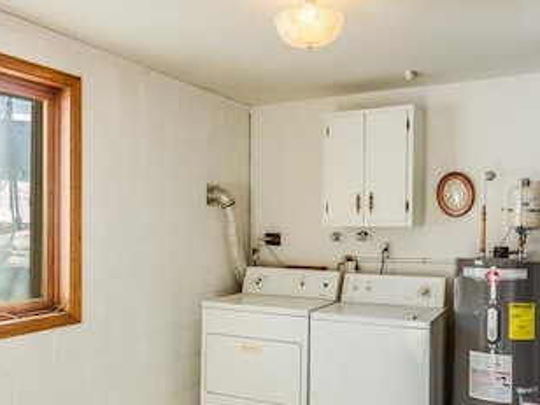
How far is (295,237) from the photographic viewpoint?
155 inches

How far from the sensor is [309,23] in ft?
6.39

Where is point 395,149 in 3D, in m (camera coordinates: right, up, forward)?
(0.80, 0.33, 3.29)

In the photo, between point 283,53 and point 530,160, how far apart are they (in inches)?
65.2

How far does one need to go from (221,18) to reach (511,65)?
1741 mm

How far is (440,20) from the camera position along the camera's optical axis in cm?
241

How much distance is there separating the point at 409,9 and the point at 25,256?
2199 mm

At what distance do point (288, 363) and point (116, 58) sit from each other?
2044 millimetres

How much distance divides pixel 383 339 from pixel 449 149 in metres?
1.39

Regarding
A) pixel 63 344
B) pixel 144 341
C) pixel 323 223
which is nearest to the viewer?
pixel 63 344

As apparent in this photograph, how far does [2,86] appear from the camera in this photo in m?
2.56

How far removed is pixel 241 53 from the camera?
116 inches

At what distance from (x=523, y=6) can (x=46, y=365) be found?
109 inches

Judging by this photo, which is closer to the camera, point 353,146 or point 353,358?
point 353,358

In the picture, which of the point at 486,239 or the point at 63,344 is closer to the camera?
the point at 63,344

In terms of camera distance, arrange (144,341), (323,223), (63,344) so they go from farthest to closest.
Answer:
(323,223)
(144,341)
(63,344)

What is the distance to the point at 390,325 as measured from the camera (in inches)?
110

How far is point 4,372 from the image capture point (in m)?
2.38

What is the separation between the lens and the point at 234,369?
127 inches

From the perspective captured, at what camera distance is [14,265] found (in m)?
2.61

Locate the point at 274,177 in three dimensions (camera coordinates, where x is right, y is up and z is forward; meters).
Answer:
(0.04, 0.18, 4.08)

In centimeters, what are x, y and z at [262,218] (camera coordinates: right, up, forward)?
(-6, -14, 410)
